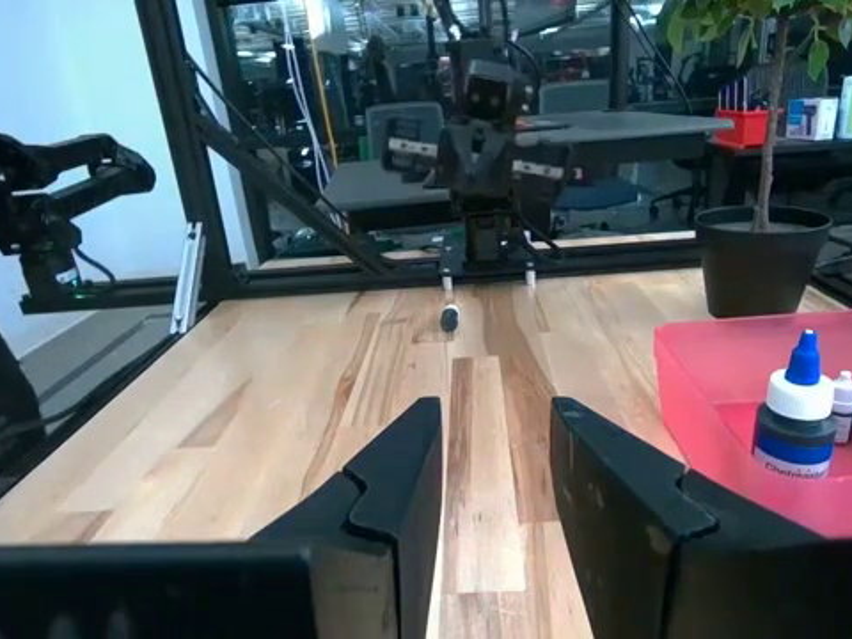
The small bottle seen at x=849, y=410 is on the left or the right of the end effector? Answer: My answer: right.
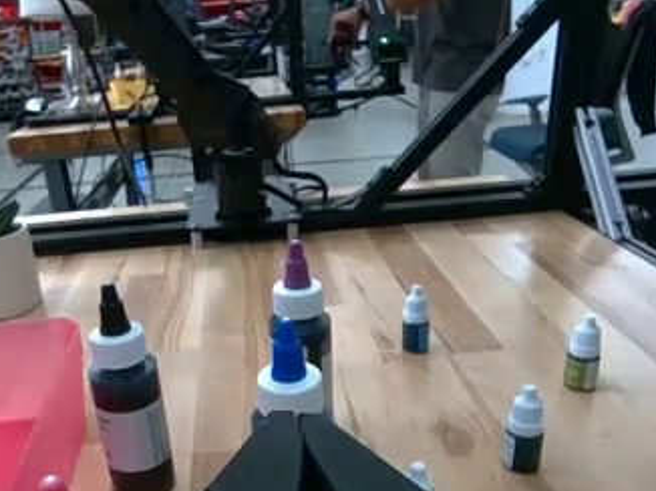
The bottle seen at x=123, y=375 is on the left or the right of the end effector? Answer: My answer: left.
